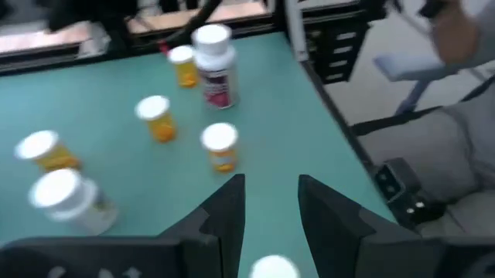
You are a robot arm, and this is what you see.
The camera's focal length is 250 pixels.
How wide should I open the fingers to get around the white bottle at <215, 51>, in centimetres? Roughly 5.7 cm.
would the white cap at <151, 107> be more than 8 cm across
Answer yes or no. No.
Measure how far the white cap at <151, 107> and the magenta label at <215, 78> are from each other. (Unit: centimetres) Roughly 10.3 cm.
